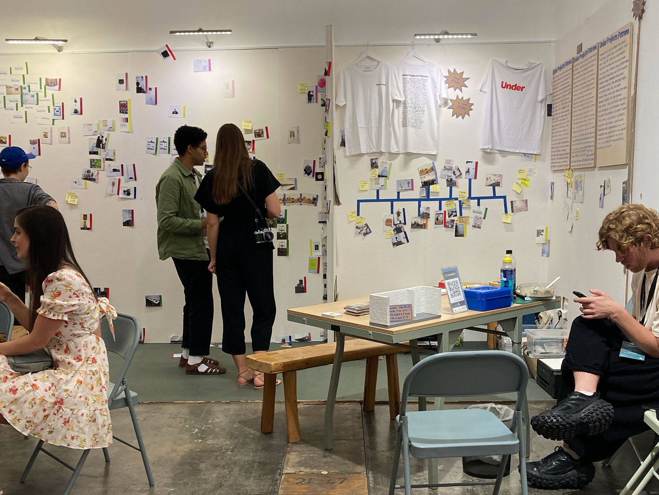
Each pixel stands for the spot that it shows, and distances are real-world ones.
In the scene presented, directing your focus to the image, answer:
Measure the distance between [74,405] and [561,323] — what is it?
11.8 feet

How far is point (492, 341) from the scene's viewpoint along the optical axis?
4.79 m

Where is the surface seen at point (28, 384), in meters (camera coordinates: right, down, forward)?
(-1.15, 0.52, 2.33)

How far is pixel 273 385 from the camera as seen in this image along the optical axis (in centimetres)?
333

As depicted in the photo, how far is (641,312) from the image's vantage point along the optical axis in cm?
272

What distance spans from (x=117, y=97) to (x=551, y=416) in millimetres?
4266

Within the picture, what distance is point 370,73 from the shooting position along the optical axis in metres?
5.05

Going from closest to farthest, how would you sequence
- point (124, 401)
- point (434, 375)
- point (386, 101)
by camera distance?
1. point (434, 375)
2. point (124, 401)
3. point (386, 101)

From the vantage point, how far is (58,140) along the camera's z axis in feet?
17.1

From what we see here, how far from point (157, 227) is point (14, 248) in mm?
1359

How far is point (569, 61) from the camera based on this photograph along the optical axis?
4.64 m

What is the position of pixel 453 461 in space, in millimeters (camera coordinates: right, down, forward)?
(605, 1043, 3032)

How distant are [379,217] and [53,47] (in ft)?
10.1

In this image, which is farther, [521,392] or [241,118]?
[241,118]

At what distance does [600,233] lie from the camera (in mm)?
2644

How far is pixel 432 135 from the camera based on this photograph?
200 inches

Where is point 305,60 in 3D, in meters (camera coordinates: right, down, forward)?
(-0.20, -1.55, 5.11)

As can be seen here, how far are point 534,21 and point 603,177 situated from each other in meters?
1.68

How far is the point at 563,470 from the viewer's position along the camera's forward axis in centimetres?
269

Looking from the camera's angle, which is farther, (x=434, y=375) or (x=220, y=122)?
(x=220, y=122)

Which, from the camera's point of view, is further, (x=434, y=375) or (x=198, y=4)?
(x=198, y=4)

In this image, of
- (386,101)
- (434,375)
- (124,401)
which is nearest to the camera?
(434,375)

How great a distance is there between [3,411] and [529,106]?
433cm
